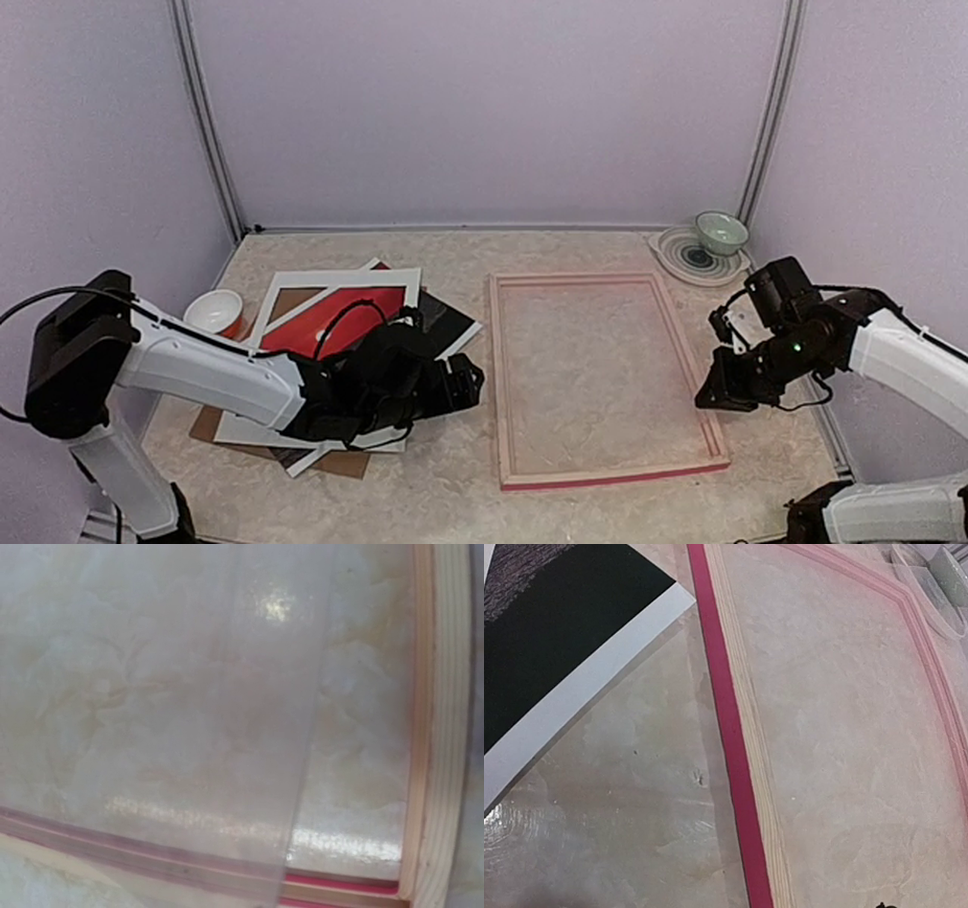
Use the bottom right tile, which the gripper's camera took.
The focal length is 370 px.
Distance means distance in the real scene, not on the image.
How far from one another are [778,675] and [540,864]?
18.5 centimetres

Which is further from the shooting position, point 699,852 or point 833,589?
point 833,589

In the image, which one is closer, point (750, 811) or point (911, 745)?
point (750, 811)

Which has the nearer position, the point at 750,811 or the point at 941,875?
the point at 750,811

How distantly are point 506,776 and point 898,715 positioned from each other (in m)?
0.318

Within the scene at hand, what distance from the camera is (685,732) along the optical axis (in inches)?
7.57

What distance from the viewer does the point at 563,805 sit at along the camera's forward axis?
14.6 centimetres

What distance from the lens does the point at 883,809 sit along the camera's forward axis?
260 mm

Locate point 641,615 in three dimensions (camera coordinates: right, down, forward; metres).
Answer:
(-0.044, -0.058, 0.185)

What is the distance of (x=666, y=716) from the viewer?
0.623 feet

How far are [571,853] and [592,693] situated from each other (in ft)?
0.237

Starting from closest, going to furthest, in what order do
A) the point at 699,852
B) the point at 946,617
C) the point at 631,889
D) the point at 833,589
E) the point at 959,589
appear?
1. the point at 631,889
2. the point at 699,852
3. the point at 833,589
4. the point at 959,589
5. the point at 946,617

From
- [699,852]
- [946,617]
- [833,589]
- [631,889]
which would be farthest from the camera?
[946,617]

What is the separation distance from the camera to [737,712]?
19.8cm

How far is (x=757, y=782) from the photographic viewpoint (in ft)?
0.616

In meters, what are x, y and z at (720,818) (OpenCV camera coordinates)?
(-0.003, 0.047, 0.184)

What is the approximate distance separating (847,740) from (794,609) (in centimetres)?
11.4

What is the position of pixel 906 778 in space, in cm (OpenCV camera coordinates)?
(15.8, 4.4, 29.4)

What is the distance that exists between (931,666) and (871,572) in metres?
0.136

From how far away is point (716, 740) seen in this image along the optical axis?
0.201 meters

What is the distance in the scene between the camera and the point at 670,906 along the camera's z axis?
0.153 metres

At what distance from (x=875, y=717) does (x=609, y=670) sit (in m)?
0.224

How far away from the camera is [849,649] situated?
0.315 m
